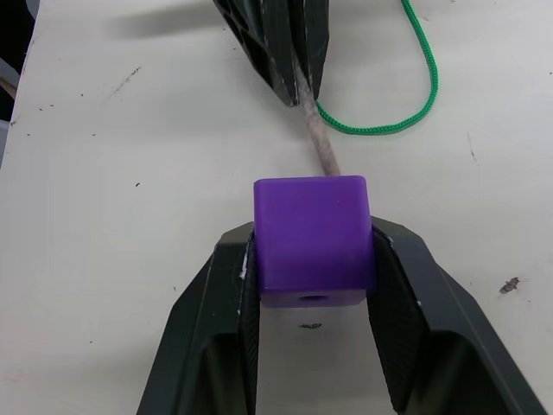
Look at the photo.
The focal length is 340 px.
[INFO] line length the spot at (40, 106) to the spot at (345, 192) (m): 0.125
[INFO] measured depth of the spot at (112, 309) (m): 0.100
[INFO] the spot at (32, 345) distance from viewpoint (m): 0.097
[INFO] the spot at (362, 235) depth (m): 0.078
